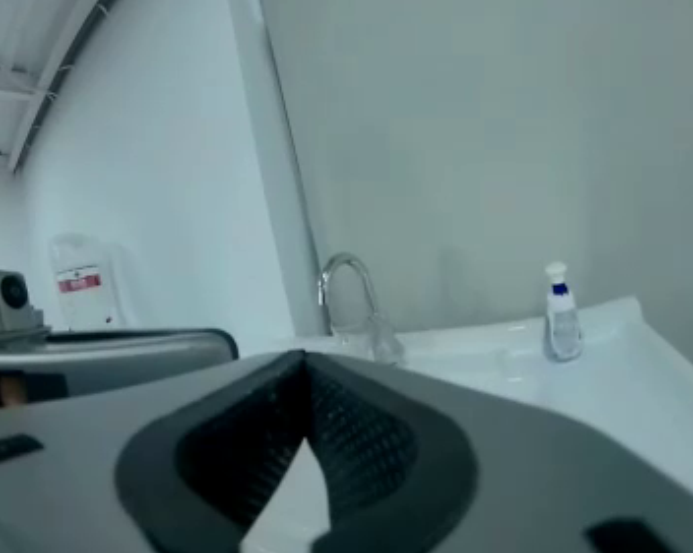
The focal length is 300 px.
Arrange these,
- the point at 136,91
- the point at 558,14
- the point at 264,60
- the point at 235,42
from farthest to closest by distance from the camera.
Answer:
the point at 136,91 > the point at 264,60 > the point at 235,42 > the point at 558,14

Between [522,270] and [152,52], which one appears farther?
[152,52]

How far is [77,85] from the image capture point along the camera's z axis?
3.816 ft

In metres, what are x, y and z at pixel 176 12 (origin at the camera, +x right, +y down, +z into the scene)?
(-0.638, -0.968, 0.729)

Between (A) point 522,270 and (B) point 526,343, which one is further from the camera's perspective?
(A) point 522,270

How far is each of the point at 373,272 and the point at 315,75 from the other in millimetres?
605

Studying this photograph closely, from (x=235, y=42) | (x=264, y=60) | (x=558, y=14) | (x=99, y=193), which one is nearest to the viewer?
(x=558, y=14)

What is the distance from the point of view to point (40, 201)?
1710 mm

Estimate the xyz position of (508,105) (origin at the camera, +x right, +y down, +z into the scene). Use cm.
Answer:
(39.6, -38.3, 58.5)

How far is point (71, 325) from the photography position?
3.394ft

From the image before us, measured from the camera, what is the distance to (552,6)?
47.0cm

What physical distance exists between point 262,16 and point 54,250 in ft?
4.422

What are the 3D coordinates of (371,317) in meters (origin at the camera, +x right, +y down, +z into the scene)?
(0.049, 0.083, 0.603)

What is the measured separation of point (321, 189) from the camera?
82.2 cm

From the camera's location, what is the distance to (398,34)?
24.81 inches

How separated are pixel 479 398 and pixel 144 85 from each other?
138.6 cm

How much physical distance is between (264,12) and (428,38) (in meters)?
0.614

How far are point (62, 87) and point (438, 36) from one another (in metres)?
2.490

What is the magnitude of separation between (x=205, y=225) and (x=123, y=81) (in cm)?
90.8

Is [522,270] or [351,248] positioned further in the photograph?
[351,248]

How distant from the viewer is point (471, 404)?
0.082 metres

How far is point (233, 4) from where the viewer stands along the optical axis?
65.5 centimetres

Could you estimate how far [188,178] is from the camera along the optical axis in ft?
2.756
